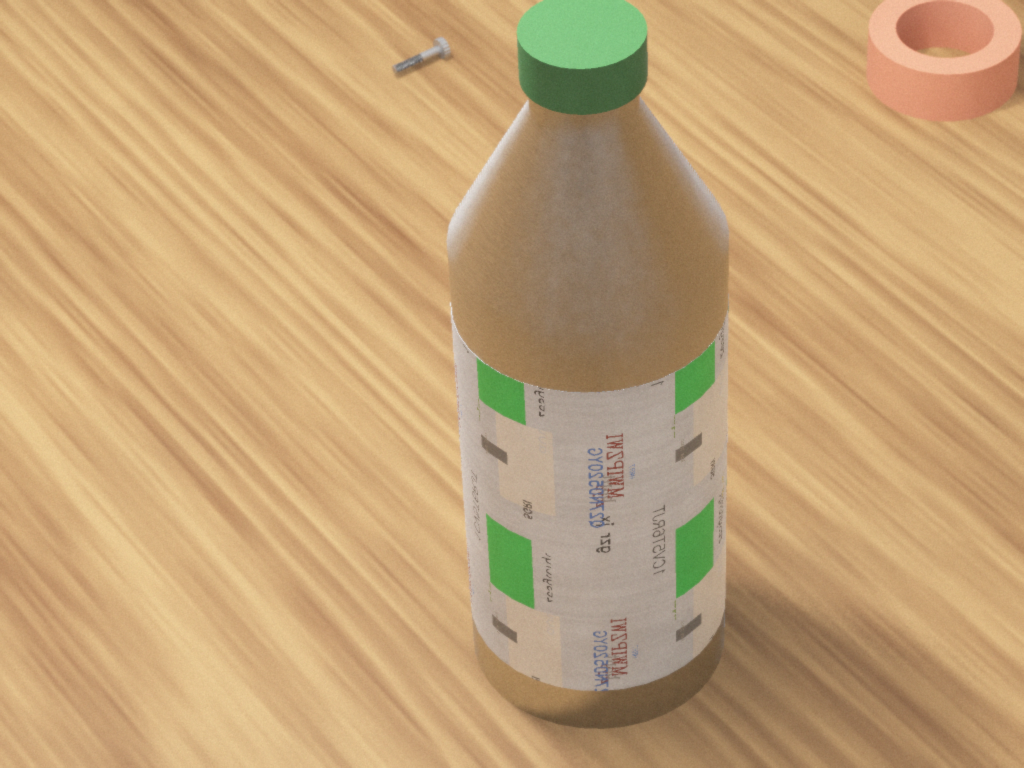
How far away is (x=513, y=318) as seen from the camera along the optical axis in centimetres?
73.4

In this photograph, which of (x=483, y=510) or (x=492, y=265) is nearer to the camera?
(x=492, y=265)

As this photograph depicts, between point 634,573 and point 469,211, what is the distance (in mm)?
106

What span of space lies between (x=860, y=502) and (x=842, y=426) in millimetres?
32

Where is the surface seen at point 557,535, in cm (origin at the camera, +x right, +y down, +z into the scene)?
(1.1, 3.8, 77.7)

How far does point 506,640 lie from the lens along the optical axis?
81.5 cm

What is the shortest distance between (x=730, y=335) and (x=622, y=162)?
223mm

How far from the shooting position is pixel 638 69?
0.711 metres

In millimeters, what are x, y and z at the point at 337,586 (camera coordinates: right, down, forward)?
(-49, 56, 866)

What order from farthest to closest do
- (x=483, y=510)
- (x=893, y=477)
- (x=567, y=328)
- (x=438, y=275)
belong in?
(x=438, y=275) > (x=893, y=477) > (x=483, y=510) > (x=567, y=328)

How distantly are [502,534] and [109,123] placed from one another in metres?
0.300

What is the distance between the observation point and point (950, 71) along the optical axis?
1000mm

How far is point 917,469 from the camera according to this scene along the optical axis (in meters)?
0.892

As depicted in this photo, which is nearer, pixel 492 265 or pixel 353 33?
pixel 492 265

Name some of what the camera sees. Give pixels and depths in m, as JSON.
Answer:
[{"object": "bolt", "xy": [437, 49], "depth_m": 1.044}]

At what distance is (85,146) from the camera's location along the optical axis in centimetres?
101.9

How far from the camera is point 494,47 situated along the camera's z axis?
41.38 inches

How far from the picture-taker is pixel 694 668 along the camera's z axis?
32.44 inches
